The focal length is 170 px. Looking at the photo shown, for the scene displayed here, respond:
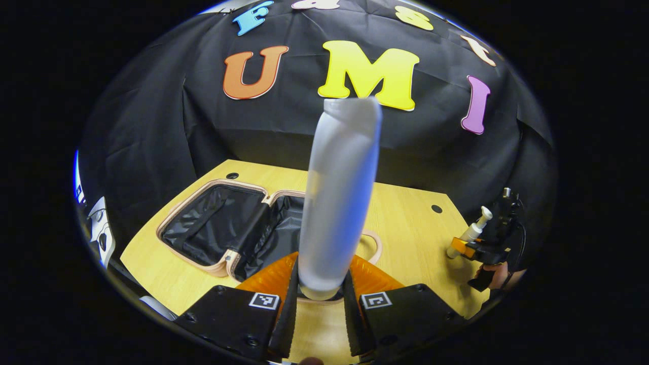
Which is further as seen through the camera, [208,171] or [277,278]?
[208,171]

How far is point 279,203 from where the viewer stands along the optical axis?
396mm

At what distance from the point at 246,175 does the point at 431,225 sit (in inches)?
27.28

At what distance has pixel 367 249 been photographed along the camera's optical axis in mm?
342

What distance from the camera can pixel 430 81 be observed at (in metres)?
0.35

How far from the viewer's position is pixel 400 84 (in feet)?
1.27

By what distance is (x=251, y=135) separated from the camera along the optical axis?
1.885 ft

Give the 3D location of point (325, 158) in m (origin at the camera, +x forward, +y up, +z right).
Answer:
(0.072, 0.013, 0.001)

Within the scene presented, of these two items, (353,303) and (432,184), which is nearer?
(353,303)

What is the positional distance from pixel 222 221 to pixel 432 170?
0.73 meters

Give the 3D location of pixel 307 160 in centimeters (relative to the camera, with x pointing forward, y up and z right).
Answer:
(60.9, 10.5, -6.5)

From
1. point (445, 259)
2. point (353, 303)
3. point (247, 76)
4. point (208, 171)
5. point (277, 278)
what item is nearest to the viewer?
point (353, 303)

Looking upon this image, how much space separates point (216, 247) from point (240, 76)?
0.66m

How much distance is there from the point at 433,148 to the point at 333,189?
60.0 cm

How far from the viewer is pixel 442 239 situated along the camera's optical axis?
363 mm

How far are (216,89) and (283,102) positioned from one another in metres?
0.35

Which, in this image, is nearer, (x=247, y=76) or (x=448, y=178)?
(x=247, y=76)

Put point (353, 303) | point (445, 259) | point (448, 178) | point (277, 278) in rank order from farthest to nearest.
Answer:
point (448, 178) > point (445, 259) > point (277, 278) > point (353, 303)

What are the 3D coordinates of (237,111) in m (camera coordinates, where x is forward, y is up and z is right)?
(0.518, 0.336, -0.351)

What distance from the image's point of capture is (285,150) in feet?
1.96

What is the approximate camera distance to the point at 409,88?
0.39 m

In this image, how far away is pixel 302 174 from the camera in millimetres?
626

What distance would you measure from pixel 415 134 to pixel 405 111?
0.315 ft
